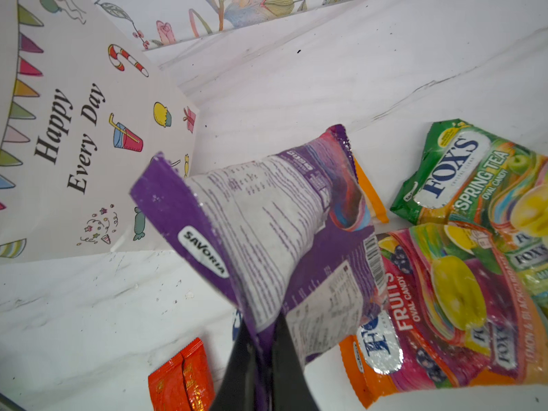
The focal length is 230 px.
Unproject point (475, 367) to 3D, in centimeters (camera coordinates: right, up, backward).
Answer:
(15.1, -11.3, -18.9)

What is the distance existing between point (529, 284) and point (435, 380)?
110mm

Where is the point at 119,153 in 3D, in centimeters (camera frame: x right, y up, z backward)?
(-15.2, 4.8, -21.5)

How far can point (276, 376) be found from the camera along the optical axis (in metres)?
0.066

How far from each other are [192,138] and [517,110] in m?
0.408

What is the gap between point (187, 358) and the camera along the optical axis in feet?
0.868

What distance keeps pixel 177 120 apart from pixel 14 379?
0.438 meters

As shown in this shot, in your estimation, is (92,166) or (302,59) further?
(302,59)

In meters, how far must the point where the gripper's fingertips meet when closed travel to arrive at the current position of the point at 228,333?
0.209

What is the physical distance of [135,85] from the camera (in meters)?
0.225

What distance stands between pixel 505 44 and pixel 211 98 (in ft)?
1.475

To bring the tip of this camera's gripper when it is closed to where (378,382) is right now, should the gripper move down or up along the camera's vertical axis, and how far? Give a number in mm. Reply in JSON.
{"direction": "down", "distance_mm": 97}

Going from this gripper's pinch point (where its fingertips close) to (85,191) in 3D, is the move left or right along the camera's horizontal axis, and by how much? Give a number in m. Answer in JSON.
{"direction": "left", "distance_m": 0.155}

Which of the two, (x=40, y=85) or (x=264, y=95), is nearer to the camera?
(x=40, y=85)

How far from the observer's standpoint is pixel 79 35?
17.0cm

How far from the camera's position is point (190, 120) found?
32.7 centimetres

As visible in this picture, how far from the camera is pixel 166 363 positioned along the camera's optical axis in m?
0.271

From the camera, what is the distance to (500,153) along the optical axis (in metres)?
0.242

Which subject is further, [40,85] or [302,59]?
[302,59]

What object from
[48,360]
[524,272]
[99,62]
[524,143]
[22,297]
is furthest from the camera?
[22,297]

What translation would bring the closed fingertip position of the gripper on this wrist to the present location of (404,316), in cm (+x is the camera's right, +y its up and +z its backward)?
(12.0, -4.4, -11.6)

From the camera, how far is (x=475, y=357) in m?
0.190

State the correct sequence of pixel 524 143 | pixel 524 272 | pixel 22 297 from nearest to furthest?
pixel 524 272
pixel 524 143
pixel 22 297

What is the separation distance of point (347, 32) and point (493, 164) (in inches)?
12.23

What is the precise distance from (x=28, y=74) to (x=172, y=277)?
0.834ft

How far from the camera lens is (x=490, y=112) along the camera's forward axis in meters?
0.288

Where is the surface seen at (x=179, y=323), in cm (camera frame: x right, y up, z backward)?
(-12.2, -14.2, -29.6)
